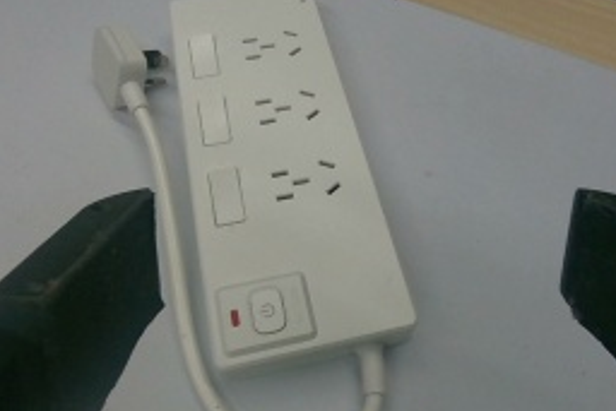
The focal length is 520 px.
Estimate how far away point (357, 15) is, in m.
0.335
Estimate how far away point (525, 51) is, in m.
0.322
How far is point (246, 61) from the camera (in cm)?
28.3
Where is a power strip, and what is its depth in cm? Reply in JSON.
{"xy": [304, 289], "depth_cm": 22.0}
